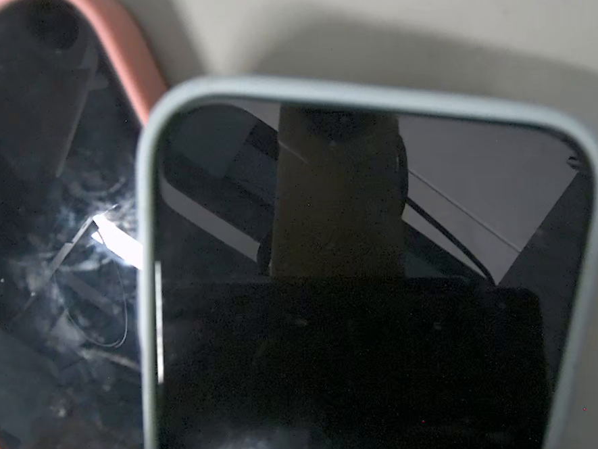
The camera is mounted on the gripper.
Point column 371, row 39 sits 0.075 metres from the camera.
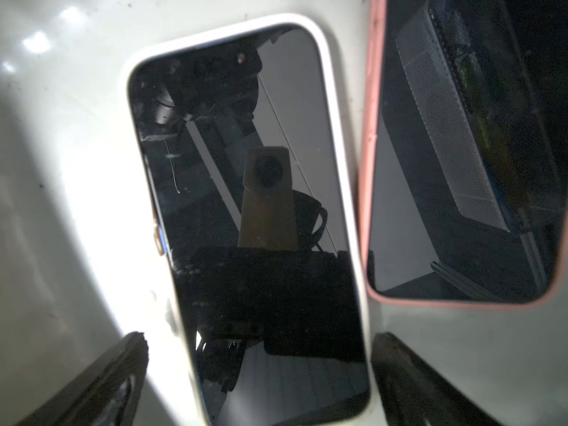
Point column 510, row 160 sits 0.090 metres from the camera.
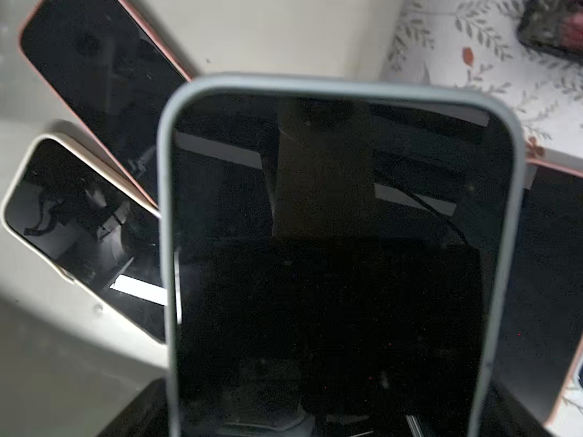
Point column 532, row 13 sits 0.185 metres from the camera.
